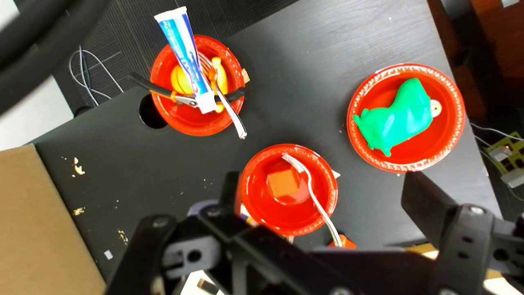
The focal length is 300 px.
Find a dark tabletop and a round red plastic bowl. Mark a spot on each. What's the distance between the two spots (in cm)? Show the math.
Dark tabletop: pixel (294, 86), depth ≈ 54.6 cm
Round red plastic bowl: pixel (444, 130), depth ≈ 50.2 cm
Gap in the image plane ≈ 25.8 cm
Depth gap = 54.6 − 50.2 = 4.4 cm
Total distance = √(gap in the image plane² + depth gap²) = √(25.8² + 4.4²) = 26.2 cm
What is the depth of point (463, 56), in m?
1.10
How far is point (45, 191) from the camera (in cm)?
66.2
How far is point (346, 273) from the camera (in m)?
0.09
